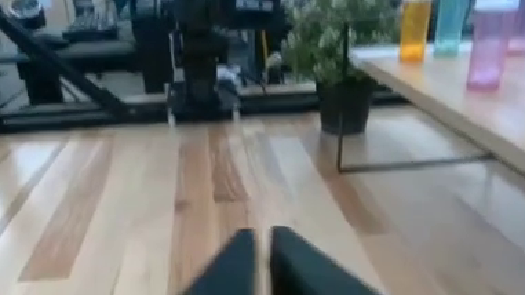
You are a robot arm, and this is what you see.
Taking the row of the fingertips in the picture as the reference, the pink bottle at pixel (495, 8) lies above it.
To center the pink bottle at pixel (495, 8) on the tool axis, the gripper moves 178 mm right and 53 mm up.
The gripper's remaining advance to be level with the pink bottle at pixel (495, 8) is 227 mm.
